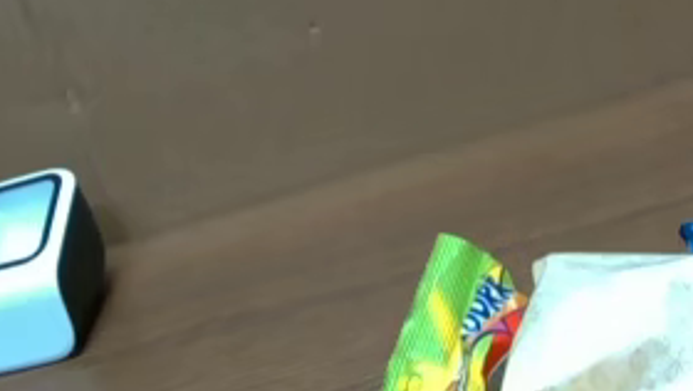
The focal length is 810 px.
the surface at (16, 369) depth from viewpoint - 20.1 inches
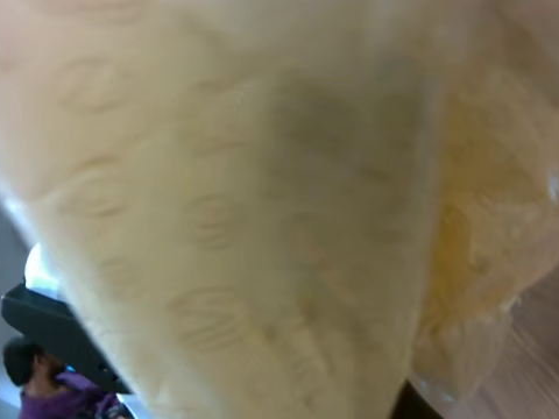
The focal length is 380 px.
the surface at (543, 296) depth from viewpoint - 15.2 inches
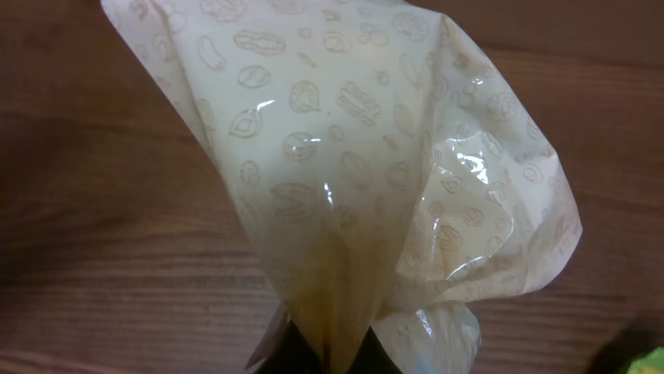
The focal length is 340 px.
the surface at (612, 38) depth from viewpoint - 14.7 inches
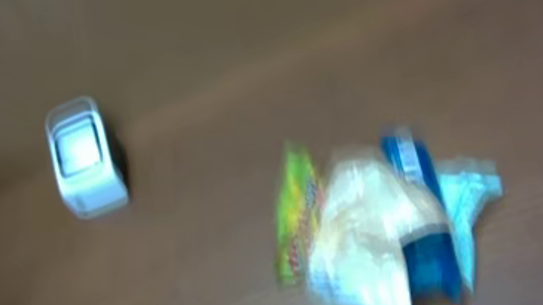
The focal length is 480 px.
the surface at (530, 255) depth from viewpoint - 19.7 inches
